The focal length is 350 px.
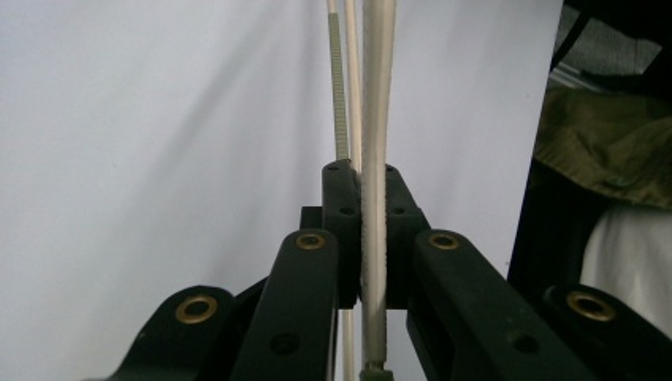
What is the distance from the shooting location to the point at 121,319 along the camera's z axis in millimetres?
156

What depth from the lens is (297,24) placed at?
22.9 cm

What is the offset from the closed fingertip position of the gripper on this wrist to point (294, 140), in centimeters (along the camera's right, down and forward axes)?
(-2.9, -2.5, 9.3)

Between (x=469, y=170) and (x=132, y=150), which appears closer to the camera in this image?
(x=132, y=150)

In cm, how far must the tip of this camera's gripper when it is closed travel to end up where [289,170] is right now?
9.2

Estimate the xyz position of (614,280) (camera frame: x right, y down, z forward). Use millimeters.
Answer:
(186, 60, 229)

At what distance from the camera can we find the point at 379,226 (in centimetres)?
7.6

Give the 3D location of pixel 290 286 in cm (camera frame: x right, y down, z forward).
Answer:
(-0.8, 1.7, 6.2)

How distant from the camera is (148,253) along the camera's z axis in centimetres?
16.7

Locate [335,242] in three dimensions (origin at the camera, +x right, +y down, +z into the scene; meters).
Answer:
(0.000, 0.011, 0.076)

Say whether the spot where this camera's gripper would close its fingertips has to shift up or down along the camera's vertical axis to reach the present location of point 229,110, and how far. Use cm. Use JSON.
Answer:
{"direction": "up", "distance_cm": 4.2}

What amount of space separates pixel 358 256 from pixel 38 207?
17.0 centimetres

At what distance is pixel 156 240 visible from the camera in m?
0.17

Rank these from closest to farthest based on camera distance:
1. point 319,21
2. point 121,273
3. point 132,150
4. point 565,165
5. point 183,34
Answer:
point 121,273
point 132,150
point 183,34
point 319,21
point 565,165

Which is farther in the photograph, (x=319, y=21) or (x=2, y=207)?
(x=319, y=21)

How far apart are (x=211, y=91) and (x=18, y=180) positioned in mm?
104

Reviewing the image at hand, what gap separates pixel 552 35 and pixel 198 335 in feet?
1.08

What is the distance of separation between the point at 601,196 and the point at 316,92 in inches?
9.09

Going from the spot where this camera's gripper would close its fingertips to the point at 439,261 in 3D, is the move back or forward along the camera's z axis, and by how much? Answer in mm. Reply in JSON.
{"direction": "back", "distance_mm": 39}

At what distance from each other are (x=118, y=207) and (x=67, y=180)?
0.096ft

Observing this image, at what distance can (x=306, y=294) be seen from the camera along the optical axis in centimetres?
6.1

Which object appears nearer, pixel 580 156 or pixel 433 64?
pixel 433 64

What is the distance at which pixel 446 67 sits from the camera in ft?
0.79

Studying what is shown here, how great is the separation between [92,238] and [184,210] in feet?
0.14

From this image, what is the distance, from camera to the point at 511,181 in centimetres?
21.9

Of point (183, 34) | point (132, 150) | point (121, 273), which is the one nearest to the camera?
point (121, 273)

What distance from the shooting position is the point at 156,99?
7.65 inches
